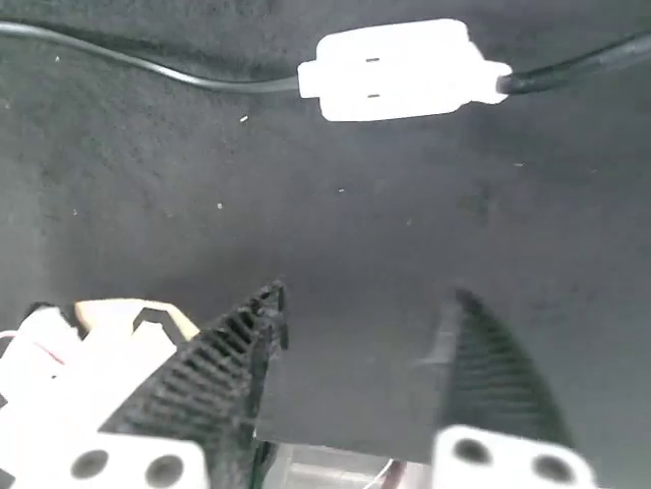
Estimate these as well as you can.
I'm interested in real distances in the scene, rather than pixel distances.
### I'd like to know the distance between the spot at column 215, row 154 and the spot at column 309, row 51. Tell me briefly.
~58 mm

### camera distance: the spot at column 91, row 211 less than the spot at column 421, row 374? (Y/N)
Y

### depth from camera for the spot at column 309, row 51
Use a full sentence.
The camera is 172 mm from the spot at column 309, row 51.

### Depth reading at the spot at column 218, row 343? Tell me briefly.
Roughly 103 mm from the viewpoint.

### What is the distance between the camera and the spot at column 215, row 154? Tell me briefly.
195 mm, roughly.

